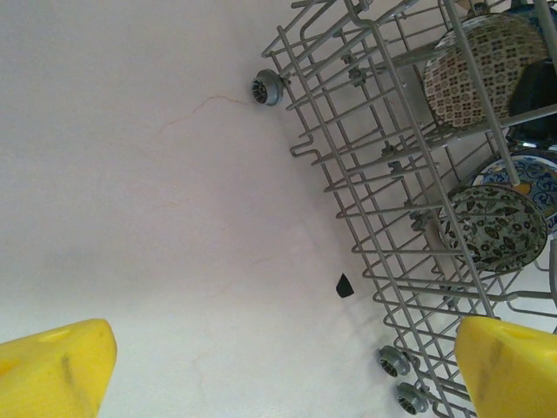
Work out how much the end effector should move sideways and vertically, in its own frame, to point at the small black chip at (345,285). right by 0.072 metres, then down by 0.172 metres
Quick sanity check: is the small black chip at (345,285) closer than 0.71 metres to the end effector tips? yes
